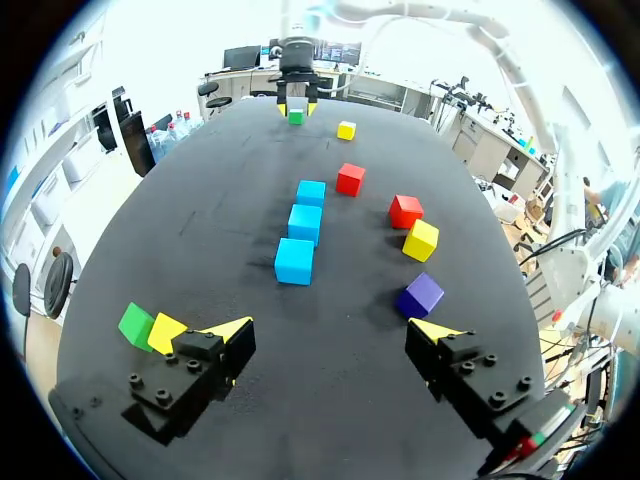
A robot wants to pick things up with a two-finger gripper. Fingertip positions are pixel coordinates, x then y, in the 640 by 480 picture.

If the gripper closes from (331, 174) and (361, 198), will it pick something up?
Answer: Yes

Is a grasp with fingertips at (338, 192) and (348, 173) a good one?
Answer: Yes

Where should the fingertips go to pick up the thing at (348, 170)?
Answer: [[331, 178], [367, 190]]

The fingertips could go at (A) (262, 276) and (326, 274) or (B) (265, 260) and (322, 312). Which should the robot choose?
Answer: A

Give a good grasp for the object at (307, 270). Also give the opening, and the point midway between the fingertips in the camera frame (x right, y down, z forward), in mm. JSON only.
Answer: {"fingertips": [[267, 265], [322, 270]], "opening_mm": 52, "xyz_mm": [-32, 22, 194]}

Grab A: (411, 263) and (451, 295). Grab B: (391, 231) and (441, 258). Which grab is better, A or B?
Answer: B

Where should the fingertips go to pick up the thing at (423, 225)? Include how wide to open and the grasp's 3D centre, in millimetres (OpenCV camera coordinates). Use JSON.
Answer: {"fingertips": [[396, 235], [436, 254]], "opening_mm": 53, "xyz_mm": [101, 1, 229]}

